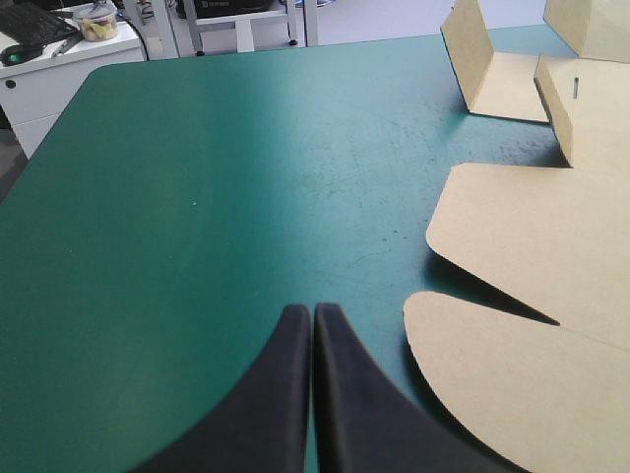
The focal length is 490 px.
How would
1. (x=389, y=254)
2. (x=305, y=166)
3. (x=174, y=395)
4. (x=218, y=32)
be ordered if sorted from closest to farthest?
(x=174, y=395) < (x=389, y=254) < (x=305, y=166) < (x=218, y=32)

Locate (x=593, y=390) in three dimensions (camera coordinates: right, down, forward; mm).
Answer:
(165, 105, 289)

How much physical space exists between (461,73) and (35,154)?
0.468m

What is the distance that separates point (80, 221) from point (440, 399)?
0.335 meters

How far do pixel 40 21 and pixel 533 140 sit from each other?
1346mm

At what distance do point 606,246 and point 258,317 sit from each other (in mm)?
269

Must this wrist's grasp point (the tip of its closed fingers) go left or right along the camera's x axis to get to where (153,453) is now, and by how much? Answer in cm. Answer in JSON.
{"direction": "left", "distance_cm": 9.1}

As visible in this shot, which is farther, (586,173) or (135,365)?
(586,173)

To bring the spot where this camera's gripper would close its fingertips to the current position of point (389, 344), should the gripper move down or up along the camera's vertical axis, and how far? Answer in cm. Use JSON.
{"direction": "down", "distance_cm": 5.6}

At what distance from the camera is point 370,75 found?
0.628 m

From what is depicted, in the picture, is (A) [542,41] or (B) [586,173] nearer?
(B) [586,173]

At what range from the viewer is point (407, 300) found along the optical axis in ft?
1.133

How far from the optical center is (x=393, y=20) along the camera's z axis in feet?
6.056

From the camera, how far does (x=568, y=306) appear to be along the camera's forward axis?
0.335 m

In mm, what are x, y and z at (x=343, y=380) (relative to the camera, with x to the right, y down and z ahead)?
(5, 28, 82)

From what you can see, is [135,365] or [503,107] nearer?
[135,365]

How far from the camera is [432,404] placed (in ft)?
0.952

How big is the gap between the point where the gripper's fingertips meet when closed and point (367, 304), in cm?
23.4

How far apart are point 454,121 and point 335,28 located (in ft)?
4.671

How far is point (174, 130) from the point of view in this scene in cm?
55.0

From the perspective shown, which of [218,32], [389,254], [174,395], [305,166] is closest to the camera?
[174,395]

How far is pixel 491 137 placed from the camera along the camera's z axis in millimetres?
503

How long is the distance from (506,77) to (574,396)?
1.385ft

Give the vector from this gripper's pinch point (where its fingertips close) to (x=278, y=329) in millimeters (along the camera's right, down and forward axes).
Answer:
(-8, -7, -19)

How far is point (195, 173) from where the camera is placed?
483mm

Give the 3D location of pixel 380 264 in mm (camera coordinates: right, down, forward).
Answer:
(54, 41, 376)

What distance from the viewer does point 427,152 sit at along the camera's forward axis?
48.9 cm
